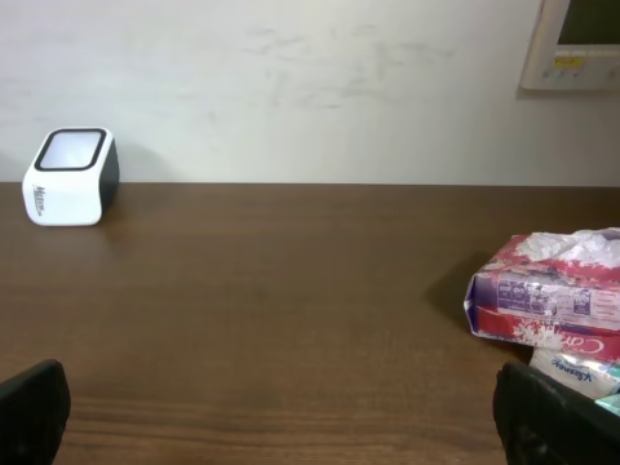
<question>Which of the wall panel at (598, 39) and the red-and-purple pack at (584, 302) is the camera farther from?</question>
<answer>The wall panel.</answer>
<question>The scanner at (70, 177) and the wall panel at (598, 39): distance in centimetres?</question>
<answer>69.6 centimeters.</answer>
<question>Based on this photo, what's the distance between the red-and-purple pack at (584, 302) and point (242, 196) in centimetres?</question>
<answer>41.7 centimeters.</answer>
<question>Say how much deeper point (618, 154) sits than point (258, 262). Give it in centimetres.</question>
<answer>22.9 centimeters.</answer>
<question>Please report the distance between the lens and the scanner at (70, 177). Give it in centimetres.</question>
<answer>47.0 centimeters.</answer>
